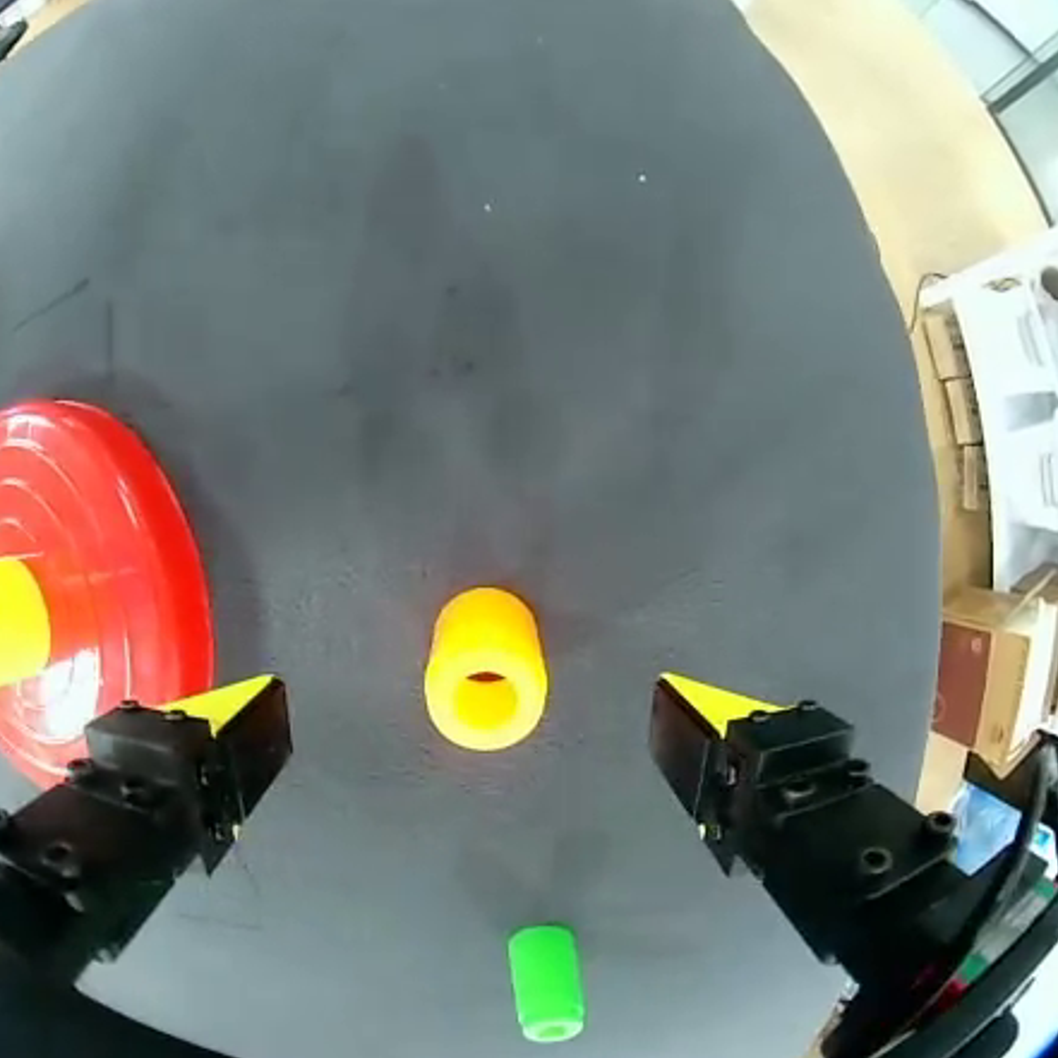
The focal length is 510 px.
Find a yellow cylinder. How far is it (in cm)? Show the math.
Location: (485, 677)
Edge pixels: (428, 669), (543, 669)
Span in the image = 543 - 428 = 115 px
True span ≈ 2.6 cm
Distance = focal length * true span / span in the image = 510 * 2.6 / 115 = 11.5 cm
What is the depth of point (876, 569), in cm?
15.5
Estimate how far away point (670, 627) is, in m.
0.156
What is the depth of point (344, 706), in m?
0.157
